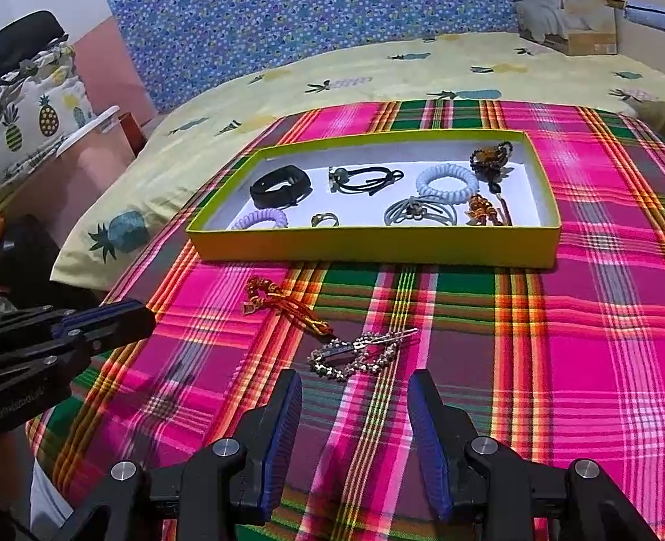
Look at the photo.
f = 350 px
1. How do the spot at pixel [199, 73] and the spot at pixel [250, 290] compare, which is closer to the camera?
spot at pixel [250, 290]
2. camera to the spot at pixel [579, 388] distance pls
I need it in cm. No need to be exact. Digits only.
14
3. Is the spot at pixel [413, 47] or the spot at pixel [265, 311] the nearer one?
spot at pixel [265, 311]
